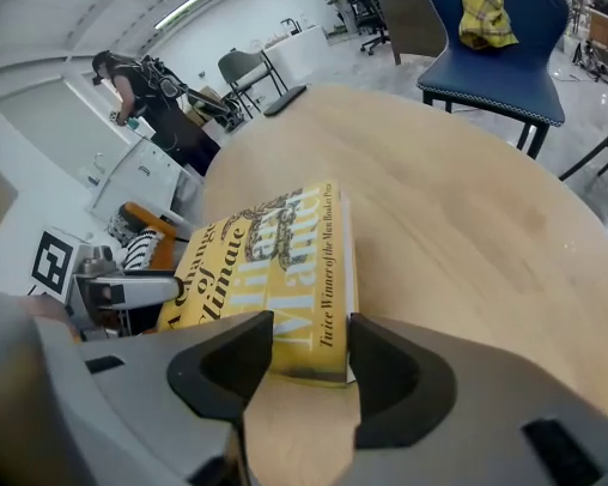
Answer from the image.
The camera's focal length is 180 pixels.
What depth does the camera see the book at (267, 271) at? Round it.

about 5 inches

which is nearer, the spot at pixel (188, 79) or the table at (472, 222)

the table at (472, 222)

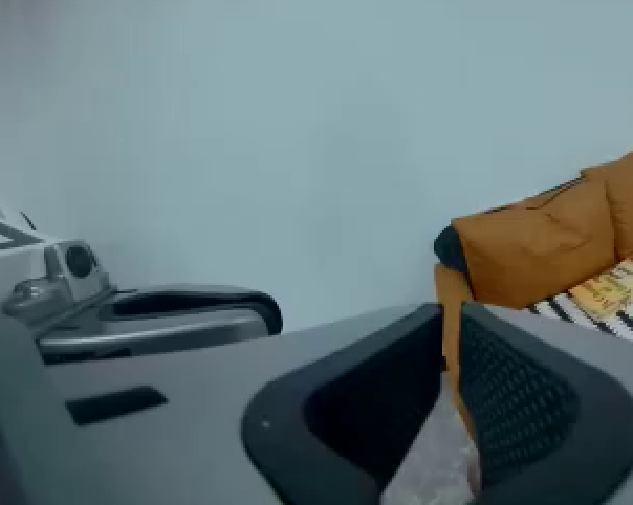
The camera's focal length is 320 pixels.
What depth does the camera see the book at (613, 292) at? Round it.

about 26 inches

